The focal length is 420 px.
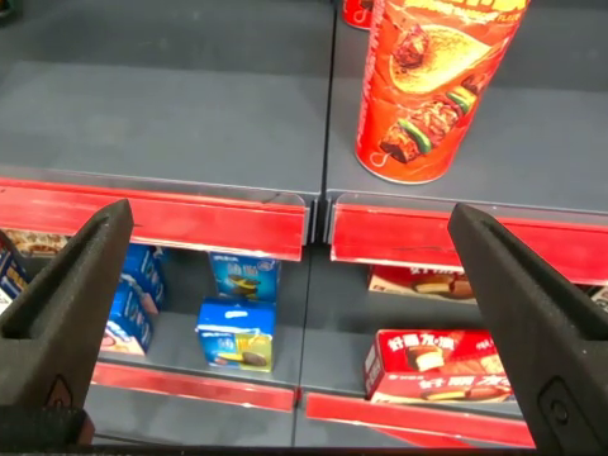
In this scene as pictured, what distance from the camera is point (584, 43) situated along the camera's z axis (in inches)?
15.36

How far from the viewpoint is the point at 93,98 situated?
32.7 centimetres

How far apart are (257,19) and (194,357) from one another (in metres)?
0.426

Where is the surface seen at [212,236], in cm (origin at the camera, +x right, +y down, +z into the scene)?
(-6.4, 0.6, 28.1)

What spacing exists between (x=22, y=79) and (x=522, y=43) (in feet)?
1.470

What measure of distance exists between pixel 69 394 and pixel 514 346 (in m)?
0.096

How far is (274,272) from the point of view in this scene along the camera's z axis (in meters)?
0.555

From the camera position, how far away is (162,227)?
280 millimetres

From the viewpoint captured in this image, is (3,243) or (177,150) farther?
(3,243)

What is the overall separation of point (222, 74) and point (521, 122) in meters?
0.238

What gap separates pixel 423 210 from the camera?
0.894ft

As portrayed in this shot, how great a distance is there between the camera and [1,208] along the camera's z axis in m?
0.281

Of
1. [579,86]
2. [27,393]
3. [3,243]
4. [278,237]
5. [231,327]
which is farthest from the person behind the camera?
[3,243]

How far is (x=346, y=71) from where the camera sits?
0.358 m

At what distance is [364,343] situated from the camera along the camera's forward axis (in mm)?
595

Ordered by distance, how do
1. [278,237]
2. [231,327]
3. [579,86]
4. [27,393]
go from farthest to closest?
[231,327] > [579,86] > [278,237] > [27,393]

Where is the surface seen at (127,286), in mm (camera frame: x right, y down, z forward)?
(-227, 76, 512)

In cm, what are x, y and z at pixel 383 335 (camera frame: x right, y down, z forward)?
(9.6, 13.2, 52.3)

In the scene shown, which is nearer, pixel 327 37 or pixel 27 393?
pixel 27 393

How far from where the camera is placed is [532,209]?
270mm

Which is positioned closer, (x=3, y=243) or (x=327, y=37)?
(x=327, y=37)

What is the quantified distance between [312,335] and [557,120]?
40.1 centimetres

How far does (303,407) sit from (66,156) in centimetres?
44.7
